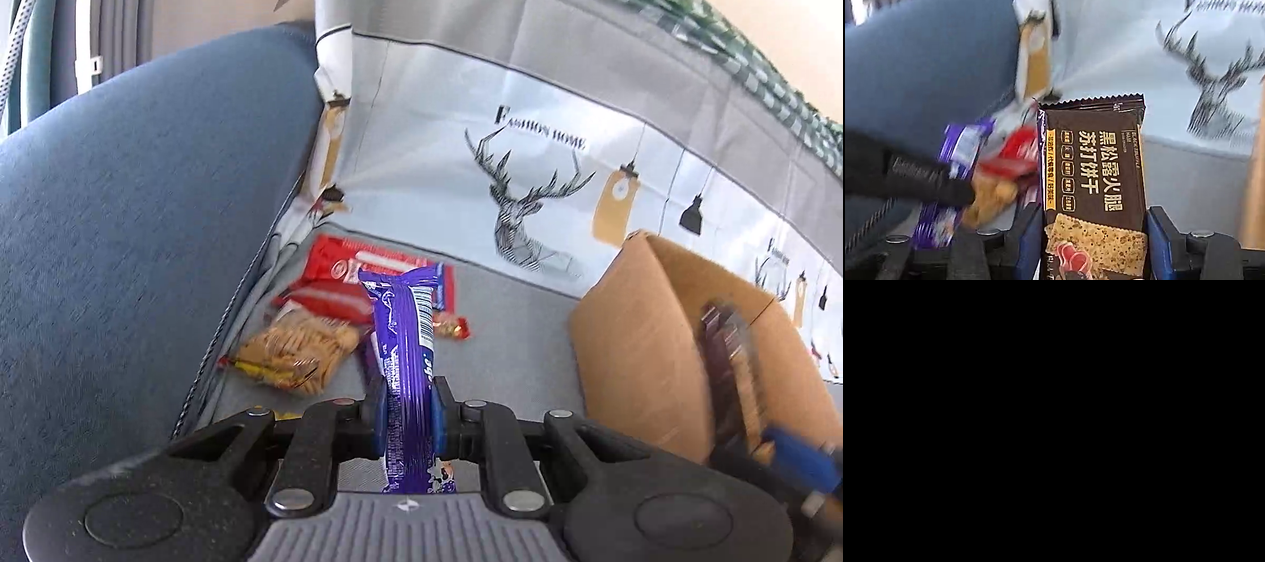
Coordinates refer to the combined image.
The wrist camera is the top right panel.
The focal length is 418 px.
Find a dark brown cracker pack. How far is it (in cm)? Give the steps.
Pixel: (1094, 217)
Opposite edges: (1045, 216), (1146, 210)
Size in the image = √((1146 - 1045)² + (216 - 210)²) = 101 px
True size ≈ 3.2 cm
Distance = focal length × true size / size in the image = 418 × 3.2 / 101 = 13.2 cm
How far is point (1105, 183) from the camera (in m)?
0.134
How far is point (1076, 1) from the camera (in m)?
0.608
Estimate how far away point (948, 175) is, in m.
0.191
